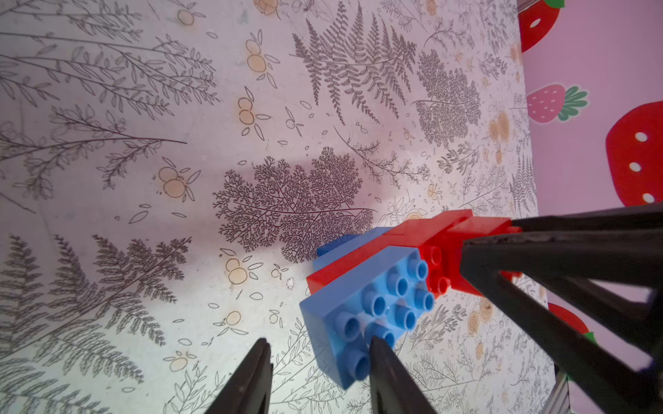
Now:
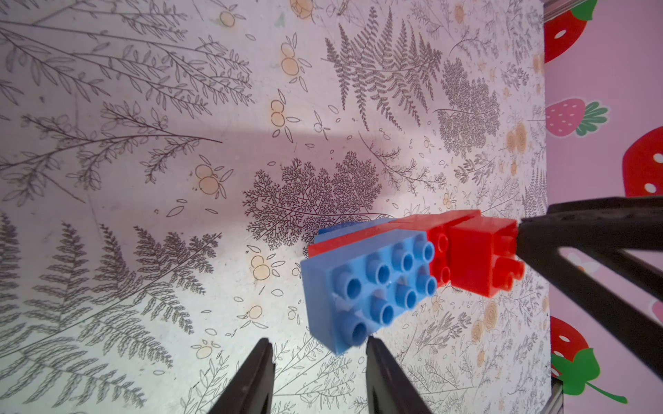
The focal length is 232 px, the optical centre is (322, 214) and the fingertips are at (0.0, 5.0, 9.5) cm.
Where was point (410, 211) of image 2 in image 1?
[394, 204]
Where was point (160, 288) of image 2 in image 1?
[126, 299]
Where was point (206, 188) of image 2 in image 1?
[171, 191]
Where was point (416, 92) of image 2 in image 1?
[393, 85]
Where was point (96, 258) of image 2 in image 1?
[50, 271]
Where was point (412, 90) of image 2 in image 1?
[388, 83]
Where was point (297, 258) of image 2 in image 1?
[276, 259]
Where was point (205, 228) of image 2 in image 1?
[173, 233]
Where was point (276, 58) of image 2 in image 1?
[241, 55]
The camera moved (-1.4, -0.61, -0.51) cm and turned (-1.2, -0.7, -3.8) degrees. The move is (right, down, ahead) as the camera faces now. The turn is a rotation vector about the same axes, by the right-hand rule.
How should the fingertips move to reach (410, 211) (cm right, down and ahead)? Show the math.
Match in image 1: (394, 204)
Lens distortion: small
With the camera's turn undone = (394, 204) rotated by (1.2, 0.7, 3.8) degrees = (398, 204)
Disparity in x = 398 - 410 = -12 px
Pixels from centre = 398 - 322 = 76 px
Depth = (focal length * move right - pixels from centre * move ahead) / disparity = (232 * (-1.4) - 76 * (-0.51)) / (-12) = (-324.8 - (-38.76)) / (-12) = -286.04 / (-12) = 23.8 cm
Right of the camera = (x - centre x) * depth / focal length = (410 - 322) * 23.8 / 232 = 9.0 cm
Down from the camera = (y - centre y) * depth / focal length = (211 - 214) * 23.8 / 232 = -0.3 cm
Offset = (right, down, depth) - fingertips = (9.0, -0.3, 23.8) - (0.0, 5.0, 9.5) = (9.0, -5.3, 14.3) cm
Is that point where the fingertips would close? no
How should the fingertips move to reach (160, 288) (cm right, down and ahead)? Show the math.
Match in image 1: (126, 299)
Lens distortion: small
With the camera's turn undone = (126, 299) rotated by (1.2, 0.7, 3.8) degrees = (127, 280)
Disparity in x = 127 - 160 = -33 px
Pixels from centre = 127 - 322 = -195 px
Depth = (focal length * move right - pixels from centre * move ahead) / disparity = (232 * (-1.4) - (-195) * (-0.51)) / (-33) = (-324.8 - 99.45) / (-33) = -424.25 / (-33) = 12.9 cm
Right of the camera ~ -9.0 cm
Down from the camera ~ 3.8 cm
Offset = (right, down, depth) - fingertips = (-9.0, 3.8, 12.9) - (0.0, 5.0, 9.5) = (-9.0, -1.2, 3.4) cm
Is that point where the fingertips would close? no
